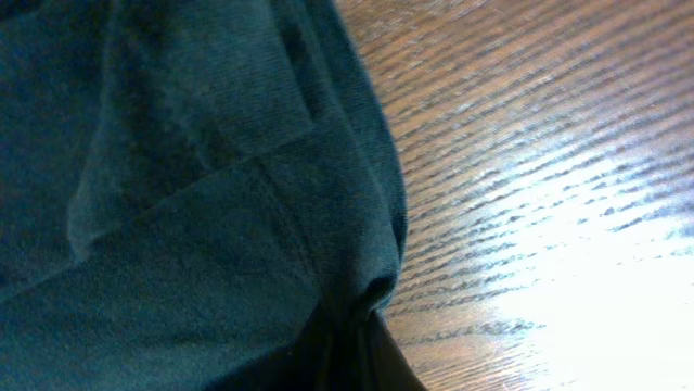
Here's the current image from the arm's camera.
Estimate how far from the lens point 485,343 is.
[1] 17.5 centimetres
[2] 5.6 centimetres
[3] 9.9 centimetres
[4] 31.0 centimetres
[3]
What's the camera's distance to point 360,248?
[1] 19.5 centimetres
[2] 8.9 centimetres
[2]
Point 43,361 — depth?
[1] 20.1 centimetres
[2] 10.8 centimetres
[2]
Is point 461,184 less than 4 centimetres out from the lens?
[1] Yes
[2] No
[2]
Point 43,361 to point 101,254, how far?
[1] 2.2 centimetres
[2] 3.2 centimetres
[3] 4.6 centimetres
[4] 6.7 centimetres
[3]
